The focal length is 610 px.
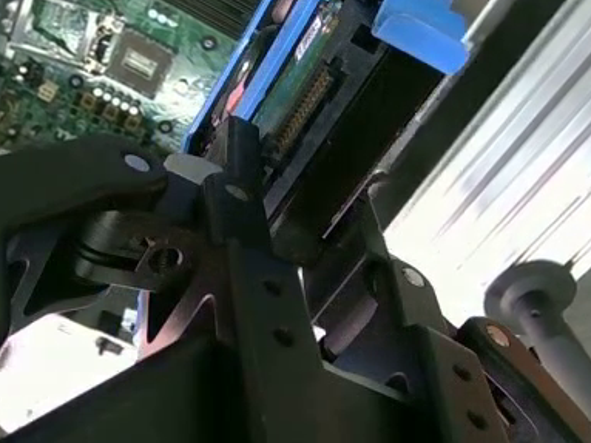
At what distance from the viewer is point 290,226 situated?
13.7 centimetres

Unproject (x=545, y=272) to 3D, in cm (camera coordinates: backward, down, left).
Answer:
(-56.4, 4.5, -22.1)

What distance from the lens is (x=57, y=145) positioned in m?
0.100

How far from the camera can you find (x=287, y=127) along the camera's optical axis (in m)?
0.135

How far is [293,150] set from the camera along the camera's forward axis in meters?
0.133

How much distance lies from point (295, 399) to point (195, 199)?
0.053m

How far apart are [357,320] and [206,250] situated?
40 mm

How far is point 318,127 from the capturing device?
131 mm

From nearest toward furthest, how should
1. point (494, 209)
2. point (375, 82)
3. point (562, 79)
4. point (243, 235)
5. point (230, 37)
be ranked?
point (243, 235) < point (375, 82) < point (230, 37) < point (562, 79) < point (494, 209)

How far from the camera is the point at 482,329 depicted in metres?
0.120

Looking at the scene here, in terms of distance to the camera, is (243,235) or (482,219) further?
(482,219)

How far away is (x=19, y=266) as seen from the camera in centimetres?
8.9

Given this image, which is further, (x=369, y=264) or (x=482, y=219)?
(x=482, y=219)

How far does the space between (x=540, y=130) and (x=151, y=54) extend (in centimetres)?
30.8

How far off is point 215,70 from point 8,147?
179mm

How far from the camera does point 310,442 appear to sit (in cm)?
6.9

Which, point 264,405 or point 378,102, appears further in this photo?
point 378,102

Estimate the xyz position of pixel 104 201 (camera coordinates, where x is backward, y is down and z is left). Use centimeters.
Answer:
(-9.6, -0.3, 3.1)

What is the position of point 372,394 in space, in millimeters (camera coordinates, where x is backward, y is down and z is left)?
(-91, 25, -11)

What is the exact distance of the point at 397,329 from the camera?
110 millimetres

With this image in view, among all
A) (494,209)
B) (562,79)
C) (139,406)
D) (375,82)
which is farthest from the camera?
(494,209)

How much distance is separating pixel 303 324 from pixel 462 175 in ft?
1.490

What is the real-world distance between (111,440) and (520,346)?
3.37 inches
